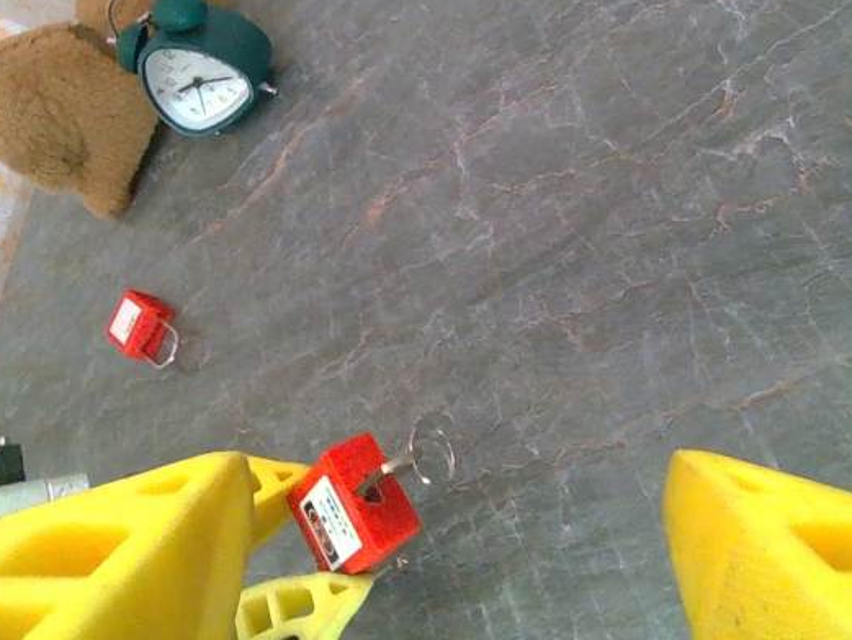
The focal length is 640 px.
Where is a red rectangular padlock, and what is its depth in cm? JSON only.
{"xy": [354, 532], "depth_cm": 21.3}
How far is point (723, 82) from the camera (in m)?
0.27
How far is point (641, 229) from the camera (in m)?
0.27
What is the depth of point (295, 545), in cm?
31.7
